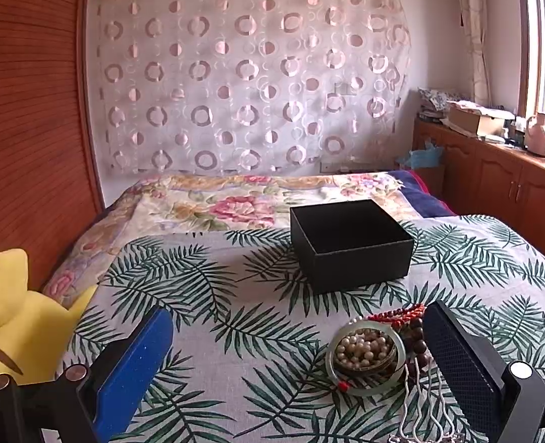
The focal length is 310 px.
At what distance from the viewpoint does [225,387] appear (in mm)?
246

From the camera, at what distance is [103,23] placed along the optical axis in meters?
1.65

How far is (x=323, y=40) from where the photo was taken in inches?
73.65

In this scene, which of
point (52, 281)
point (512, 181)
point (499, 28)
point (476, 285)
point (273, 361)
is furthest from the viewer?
point (499, 28)

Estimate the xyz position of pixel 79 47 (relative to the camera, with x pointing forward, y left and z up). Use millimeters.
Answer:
(957, 822, 713)

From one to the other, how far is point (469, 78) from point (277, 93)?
1427mm

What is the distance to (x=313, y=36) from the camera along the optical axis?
6.092 ft

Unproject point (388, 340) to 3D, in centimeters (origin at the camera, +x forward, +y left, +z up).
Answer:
(26.1, -10.7, -11.2)

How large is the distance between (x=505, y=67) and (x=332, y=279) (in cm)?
220.1

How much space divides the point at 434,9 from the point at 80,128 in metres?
2.51

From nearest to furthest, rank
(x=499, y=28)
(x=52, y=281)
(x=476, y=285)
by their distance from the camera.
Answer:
(x=476, y=285) → (x=52, y=281) → (x=499, y=28)

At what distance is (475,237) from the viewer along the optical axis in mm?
442

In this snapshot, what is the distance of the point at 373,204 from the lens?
0.45m

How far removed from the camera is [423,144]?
2088mm

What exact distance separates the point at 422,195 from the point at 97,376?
1476 mm

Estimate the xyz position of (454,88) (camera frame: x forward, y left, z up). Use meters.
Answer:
(2.048, -1.462, 1.093)

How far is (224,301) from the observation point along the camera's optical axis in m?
0.35

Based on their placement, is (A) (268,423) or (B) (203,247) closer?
(A) (268,423)

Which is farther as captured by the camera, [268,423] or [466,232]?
[466,232]

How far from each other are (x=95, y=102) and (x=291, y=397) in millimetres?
2360

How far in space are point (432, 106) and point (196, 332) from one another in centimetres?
227.5

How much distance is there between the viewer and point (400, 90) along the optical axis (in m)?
2.04

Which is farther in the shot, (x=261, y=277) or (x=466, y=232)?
(x=466, y=232)
